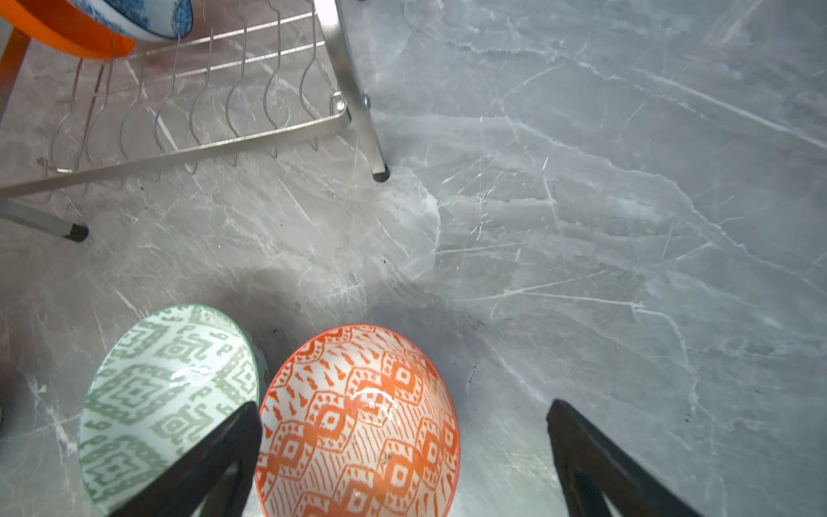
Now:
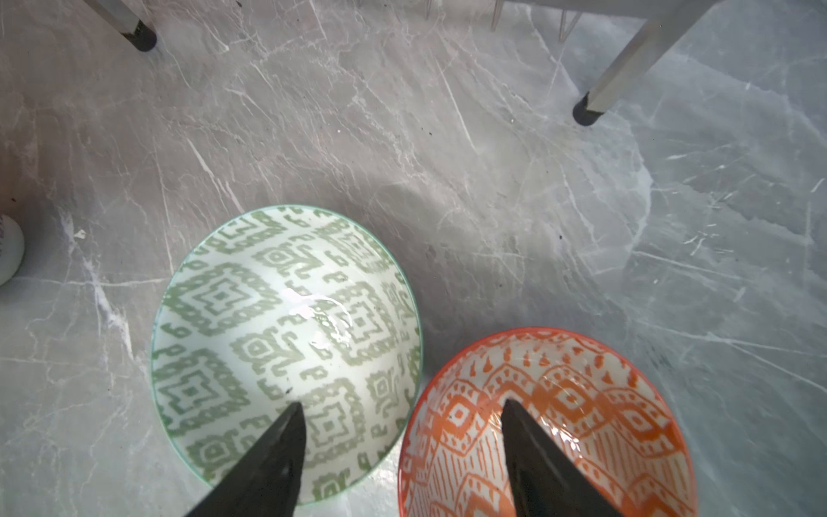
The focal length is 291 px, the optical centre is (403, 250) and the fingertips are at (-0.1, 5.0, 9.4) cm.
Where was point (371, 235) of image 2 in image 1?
[215, 309]
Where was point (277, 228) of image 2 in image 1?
[161, 328]
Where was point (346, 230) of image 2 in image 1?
[202, 313]
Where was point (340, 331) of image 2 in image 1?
[236, 389]
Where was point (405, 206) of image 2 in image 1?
[273, 280]
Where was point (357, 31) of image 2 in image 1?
[222, 177]
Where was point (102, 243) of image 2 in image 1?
[59, 390]
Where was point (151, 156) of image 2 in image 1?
[91, 312]
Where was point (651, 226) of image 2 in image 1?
[444, 231]
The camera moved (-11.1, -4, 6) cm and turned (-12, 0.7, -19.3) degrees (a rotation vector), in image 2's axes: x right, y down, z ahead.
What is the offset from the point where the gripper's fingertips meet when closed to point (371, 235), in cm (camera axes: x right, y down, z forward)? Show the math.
Match in image 1: (215, 309)
Lens distortion: small
Without the rotation = (215, 309) rotated by (12, -0.7, 19.3) degrees = (211, 182)
Parallax in x = 211 - 371 = -160 px
Pixels from centre = 211 - 403 = -192 px
Depth = (focal length × move right - pixels from centre × move ahead) / parallax = (291 × (-11.1) - (-192) × 6) / (-160) = (-3230.1 - (-1152)) / (-160) = -2078.1 / (-160) = 13.0 cm
Right of the camera = (x - centre x) × depth / focal length = (371 - 403) × 13.0 / 291 = -1.4 cm
Down from the camera = (y - centre y) × depth / focal length = (235 - 250) × 13.0 / 291 = -0.7 cm
Offset = (right, down, depth) - fingertips = (-1.4, -0.7, 13.0) - (-0.1, 5.0, 9.4) = (-1.3, -5.7, 3.6) cm
Is that point where the fingertips would close? no
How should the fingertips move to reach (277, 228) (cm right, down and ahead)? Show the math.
Match in image 1: (161, 328)
Lens distortion: small
Without the rotation = (161, 328) rotated by (12, -0.7, 19.3) degrees = (154, 182)
Parallax in x = 154 - 277 = -123 px
Pixels from centre = 154 - 403 = -249 px
Depth = (focal length × move right - pixels from centre × move ahead) / parallax = (291 × (-11.1) - (-249) × 6) / (-123) = (-3230.1 - (-1494)) / (-123) = -1736.1 / (-123) = 14.1 cm
Right of the camera = (x - centre x) × depth / focal length = (277 - 403) × 14.1 / 291 = -6.1 cm
Down from the camera = (y - centre y) × depth / focal length = (228 - 250) × 14.1 / 291 = -1.1 cm
Offset = (right, down, depth) - fingertips = (-6.1, -1.1, 14.1) - (-0.1, 5.0, 9.4) = (-6.0, -6.1, 4.7) cm
Is that point where the fingertips would close? no
